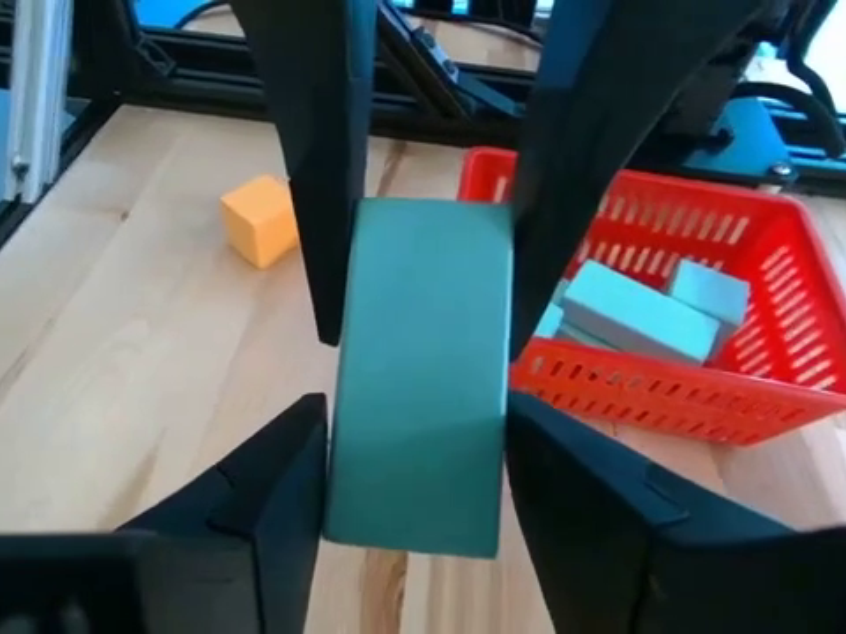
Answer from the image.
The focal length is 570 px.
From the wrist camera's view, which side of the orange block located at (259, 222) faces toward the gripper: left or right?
right
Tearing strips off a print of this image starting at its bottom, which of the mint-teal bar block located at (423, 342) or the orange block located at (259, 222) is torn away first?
the mint-teal bar block
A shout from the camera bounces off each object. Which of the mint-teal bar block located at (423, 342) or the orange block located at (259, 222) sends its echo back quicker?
the mint-teal bar block
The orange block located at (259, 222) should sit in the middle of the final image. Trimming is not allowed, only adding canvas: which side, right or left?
left
